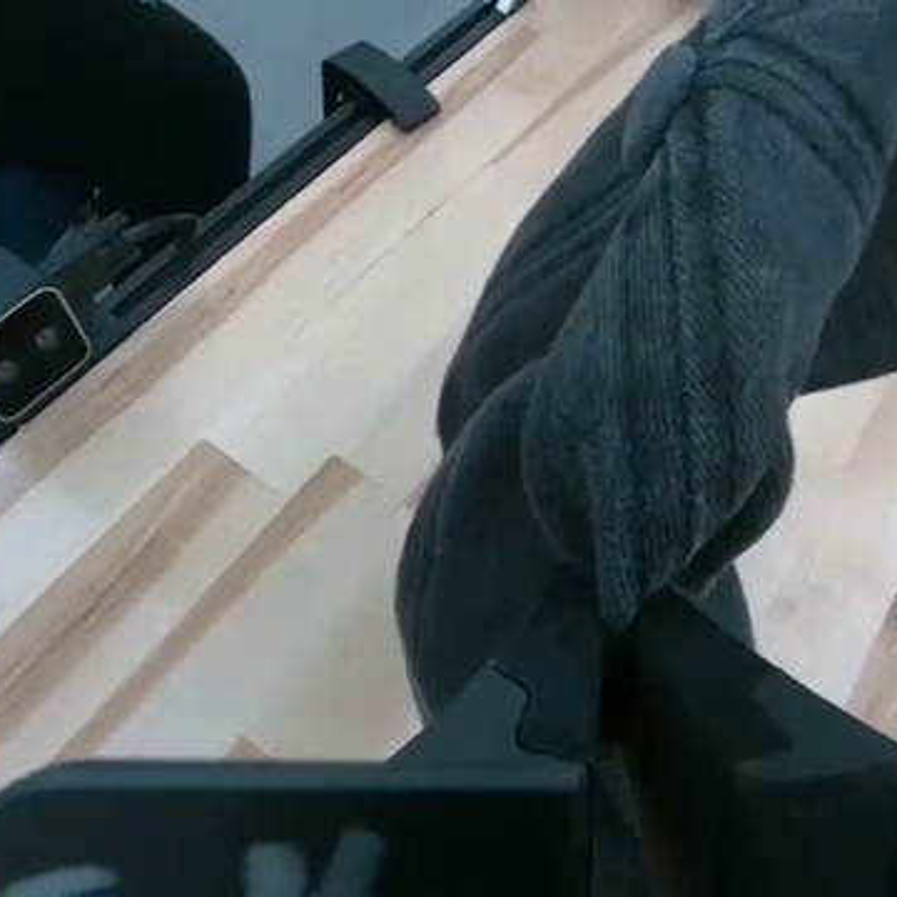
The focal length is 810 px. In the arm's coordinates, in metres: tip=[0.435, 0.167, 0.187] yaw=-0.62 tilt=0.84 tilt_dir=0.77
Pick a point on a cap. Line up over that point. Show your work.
Cap: at (686, 374)
Where the gripper would land: (603, 589)
Gap right in the picture ≈ 0.004 m
Gap up in the picture ≈ 0.019 m
Picture right, in the arm's axes = (cos(yaw), sin(yaw)) = (cos(-0.62), sin(-0.62)) = (0.814, -0.581)
Picture up, in the arm's axes = (-sin(yaw), cos(yaw)) = (0.581, 0.814)
Move = gap right × picture right + gap up × picture up = 0.004 × (0.814, -0.581) + 0.019 × (0.581, 0.814) = (0.014, 0.013) m
Target = tip + move = (0.435, 0.167) + (0.014, 0.013) = (0.449, 0.180) m
Length of the move = √(0.014² + 0.013²) = 0.019 m
Lined up before the move (within 0.02 m)? 0.019 < 0.02, so yes
